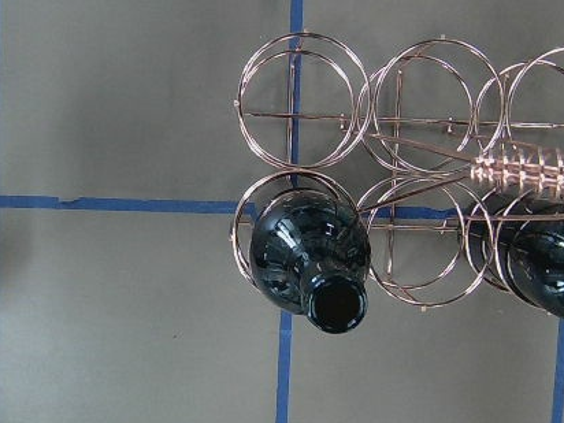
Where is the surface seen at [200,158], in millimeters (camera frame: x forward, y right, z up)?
(522, -67, 44)

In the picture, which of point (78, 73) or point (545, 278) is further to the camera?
point (78, 73)

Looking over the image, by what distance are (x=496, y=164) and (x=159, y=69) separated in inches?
14.14

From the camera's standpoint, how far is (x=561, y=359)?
0.55 meters

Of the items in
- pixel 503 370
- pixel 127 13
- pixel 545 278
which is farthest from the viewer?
pixel 503 370

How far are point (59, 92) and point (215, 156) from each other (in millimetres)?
135

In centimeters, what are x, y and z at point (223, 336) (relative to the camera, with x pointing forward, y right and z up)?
(53.1, -4.9, -10.5)

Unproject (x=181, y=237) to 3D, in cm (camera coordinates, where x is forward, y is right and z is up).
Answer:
(52.4, -8.3, -2.2)

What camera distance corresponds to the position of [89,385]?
526 mm

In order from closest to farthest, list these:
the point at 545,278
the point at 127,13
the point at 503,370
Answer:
the point at 545,278 → the point at 127,13 → the point at 503,370

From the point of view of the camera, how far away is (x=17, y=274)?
0.52 m

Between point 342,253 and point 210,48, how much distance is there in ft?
0.81

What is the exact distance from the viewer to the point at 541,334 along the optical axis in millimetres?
547

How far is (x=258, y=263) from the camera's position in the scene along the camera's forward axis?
1.202 ft

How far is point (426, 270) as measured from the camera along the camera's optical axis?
1.764ft

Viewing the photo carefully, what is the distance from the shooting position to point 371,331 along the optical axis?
53.8 cm

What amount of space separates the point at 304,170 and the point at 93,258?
0.21 meters

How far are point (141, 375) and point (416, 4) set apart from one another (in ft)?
1.25

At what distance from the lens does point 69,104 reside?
1.682 ft

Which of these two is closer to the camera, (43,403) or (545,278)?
(545,278)

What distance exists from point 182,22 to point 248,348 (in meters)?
0.27

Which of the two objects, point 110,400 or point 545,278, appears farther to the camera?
point 110,400

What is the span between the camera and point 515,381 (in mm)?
548
